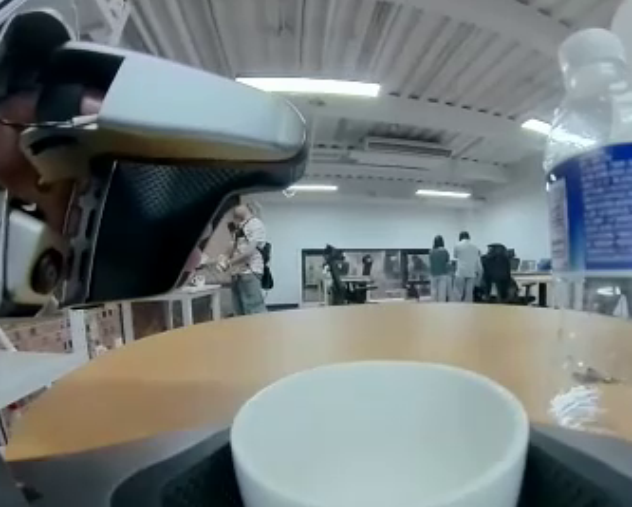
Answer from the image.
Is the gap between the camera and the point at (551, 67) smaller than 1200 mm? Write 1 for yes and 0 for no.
0

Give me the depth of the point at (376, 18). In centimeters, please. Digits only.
193

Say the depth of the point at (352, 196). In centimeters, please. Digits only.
466

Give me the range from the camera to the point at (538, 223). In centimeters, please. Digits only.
369

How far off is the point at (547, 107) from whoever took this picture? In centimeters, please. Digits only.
257

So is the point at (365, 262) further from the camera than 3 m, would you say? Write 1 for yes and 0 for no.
1

